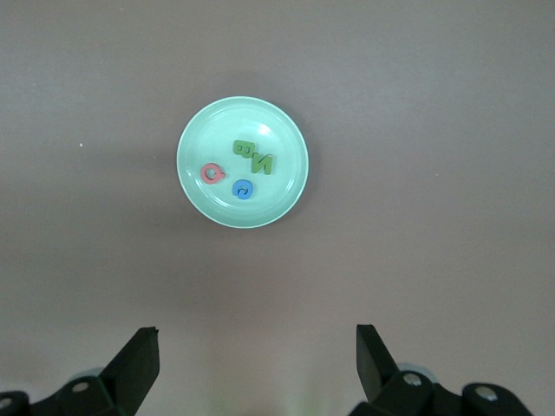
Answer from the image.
What's the actual width across the mint green plate at (241, 139) (millimetres)? Number only.
197
Checking: how far is the mint green plate at (241, 139) from my camera right now (millimetres)? Number only.
515
